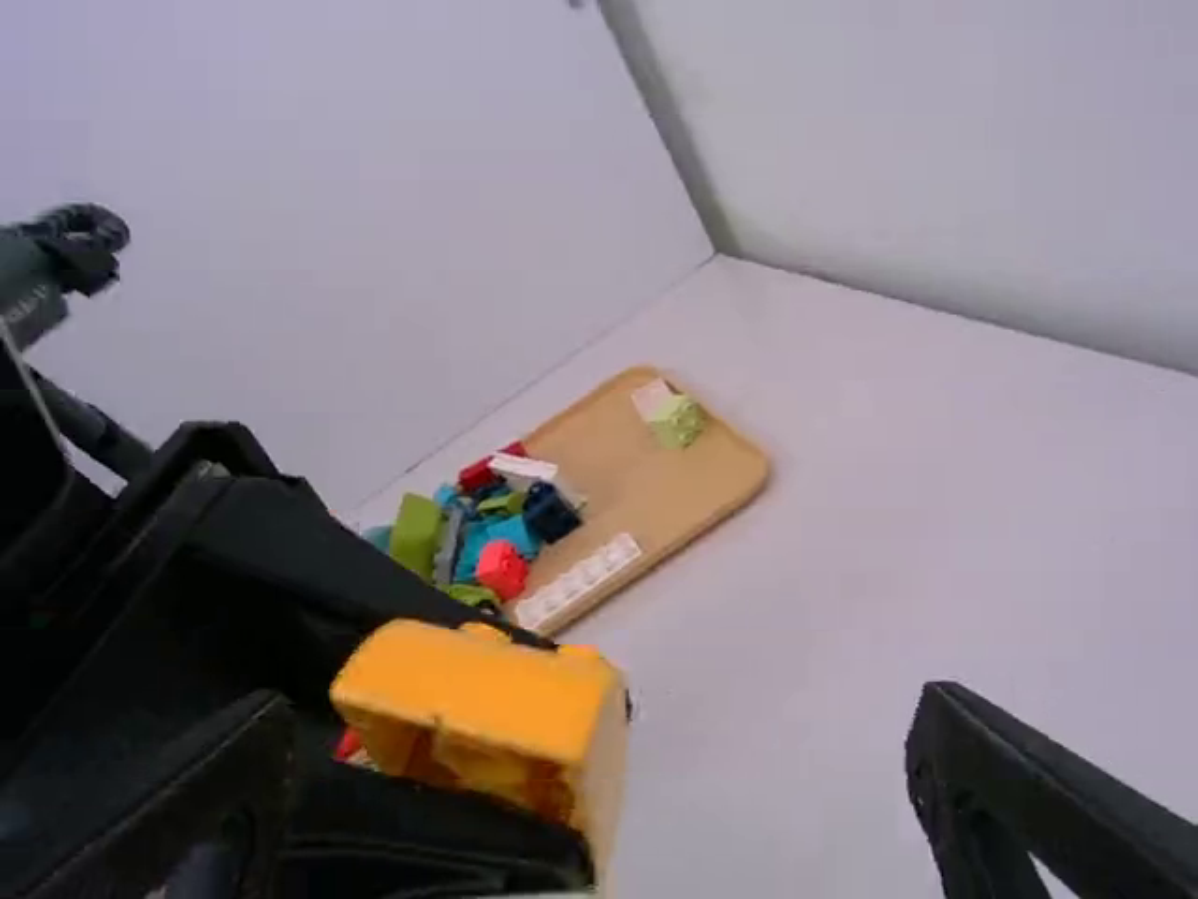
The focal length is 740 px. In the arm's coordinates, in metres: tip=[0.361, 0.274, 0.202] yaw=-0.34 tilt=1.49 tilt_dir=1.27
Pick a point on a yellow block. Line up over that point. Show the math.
Yellow block: at (468, 710)
Going straight down, the gripper lands at: (606, 727)
Offset right in the image ≈ -0.010 m
Offset up in the image ≈ -0.005 m, after correcting for the viewing angle (in raw pixels, the point is above the landing spot)
Image right, in the arm's axes = (cos(yaw), sin(yaw)) = (cos(-0.34), sin(-0.34)) = (0.943, -0.333)
Image up, in the arm's axes = (-sin(yaw), cos(yaw)) = (0.333, 0.943)
Move = offset right × image right + offset up × image up = -0.010 × (0.943, -0.333) + (-0.005) × (0.333, 0.943) = (-0.011, -0.001) m
New position = tip + move = (0.361, 0.274) + (-0.011, -0.001) = (0.350, 0.273) m
Length of the move = √((-0.011)² + (-0.001)²) = 0.011 m
Lined up already (within 0.02 m)? 0.011 < 0.02, so yes
